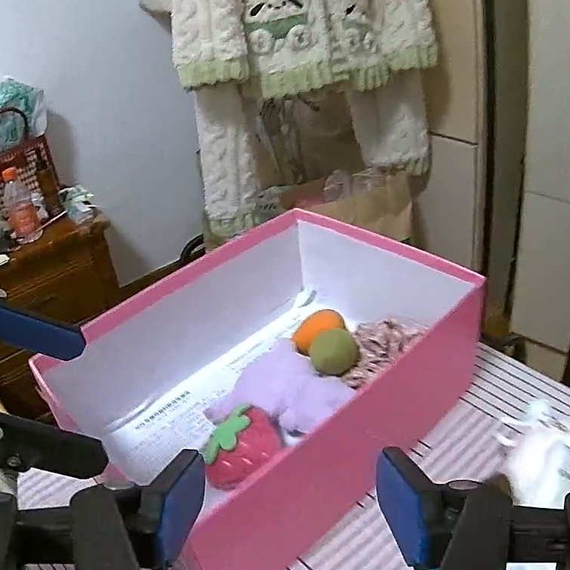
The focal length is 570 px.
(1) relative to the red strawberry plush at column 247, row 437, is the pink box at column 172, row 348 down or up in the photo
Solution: up
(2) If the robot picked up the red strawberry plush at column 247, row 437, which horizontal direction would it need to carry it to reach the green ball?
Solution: right
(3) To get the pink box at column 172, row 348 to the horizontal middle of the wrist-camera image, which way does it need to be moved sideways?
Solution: right
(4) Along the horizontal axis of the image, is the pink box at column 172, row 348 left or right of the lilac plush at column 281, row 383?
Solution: left
